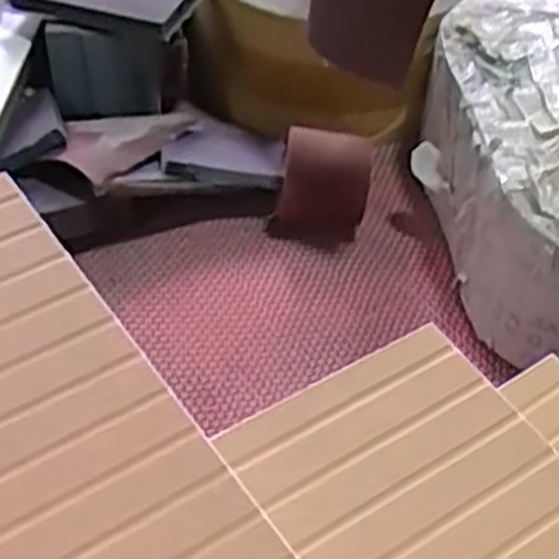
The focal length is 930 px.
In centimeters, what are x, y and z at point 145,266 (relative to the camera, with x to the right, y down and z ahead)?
(-9.9, -0.9, 70.0)

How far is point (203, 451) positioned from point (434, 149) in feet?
1.325

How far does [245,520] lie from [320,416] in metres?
0.062

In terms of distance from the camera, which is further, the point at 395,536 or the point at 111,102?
the point at 111,102

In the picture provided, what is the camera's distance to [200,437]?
12.88 inches

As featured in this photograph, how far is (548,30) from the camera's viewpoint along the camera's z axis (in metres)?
0.663

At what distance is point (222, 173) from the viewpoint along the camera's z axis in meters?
0.682

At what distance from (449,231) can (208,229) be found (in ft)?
0.581

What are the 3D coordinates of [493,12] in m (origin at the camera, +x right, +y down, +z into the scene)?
(0.152, -0.189, 0.669)

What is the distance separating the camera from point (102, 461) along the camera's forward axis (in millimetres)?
320

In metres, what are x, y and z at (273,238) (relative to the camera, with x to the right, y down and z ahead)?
(-0.004, -0.030, 0.692)

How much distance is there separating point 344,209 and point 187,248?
119mm

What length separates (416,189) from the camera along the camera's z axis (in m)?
0.706

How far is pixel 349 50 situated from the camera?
27.52 inches

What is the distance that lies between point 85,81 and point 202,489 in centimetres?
46.4

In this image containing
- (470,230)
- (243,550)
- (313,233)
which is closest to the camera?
(243,550)

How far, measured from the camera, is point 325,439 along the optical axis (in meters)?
0.347

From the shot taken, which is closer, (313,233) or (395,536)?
(395,536)

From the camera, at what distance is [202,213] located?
2.288 feet

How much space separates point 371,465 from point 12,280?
0.155m

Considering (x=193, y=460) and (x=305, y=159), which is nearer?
(x=193, y=460)

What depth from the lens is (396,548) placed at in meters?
0.320

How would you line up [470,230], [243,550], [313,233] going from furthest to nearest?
[313,233] → [470,230] → [243,550]
